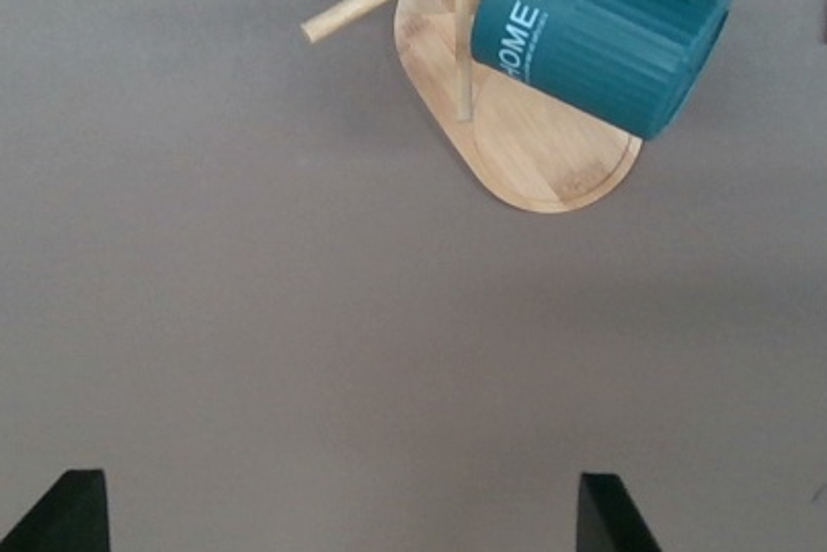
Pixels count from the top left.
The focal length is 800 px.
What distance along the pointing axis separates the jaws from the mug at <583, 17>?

20.1 centimetres

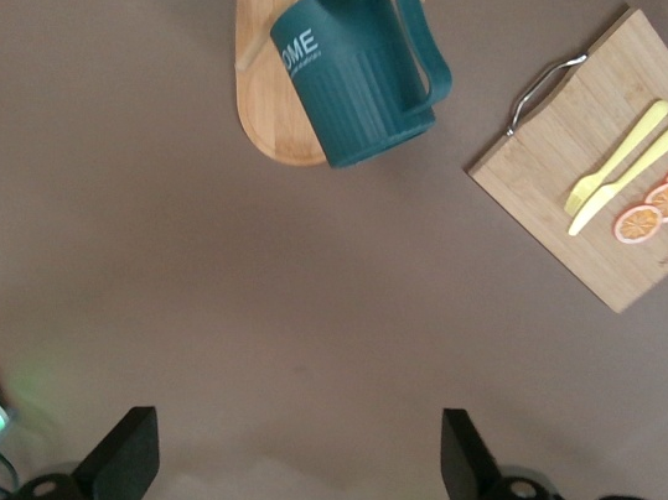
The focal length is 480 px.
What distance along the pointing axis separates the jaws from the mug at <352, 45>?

13.2 centimetres

